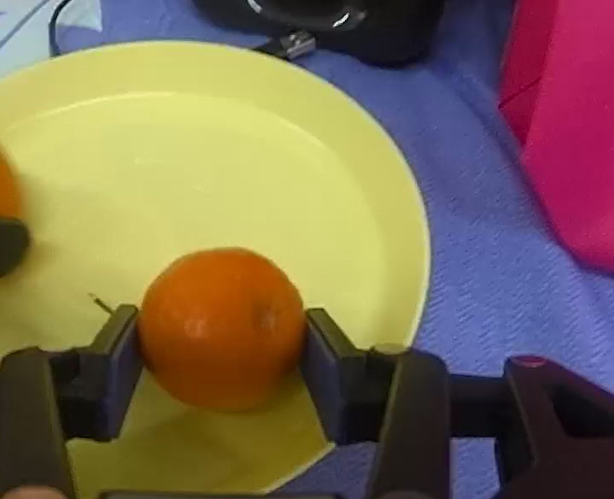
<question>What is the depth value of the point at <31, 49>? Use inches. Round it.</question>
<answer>About 10 inches.</answer>
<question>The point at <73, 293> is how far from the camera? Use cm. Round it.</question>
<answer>About 18 centimetres.</answer>
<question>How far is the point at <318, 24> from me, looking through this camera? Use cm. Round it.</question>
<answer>About 26 centimetres.</answer>
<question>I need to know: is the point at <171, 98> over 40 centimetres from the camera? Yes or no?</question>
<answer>No.</answer>
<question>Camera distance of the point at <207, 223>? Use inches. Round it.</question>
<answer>About 8 inches.</answer>
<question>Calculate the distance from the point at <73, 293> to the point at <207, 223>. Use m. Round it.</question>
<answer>About 0.05 metres.</answer>
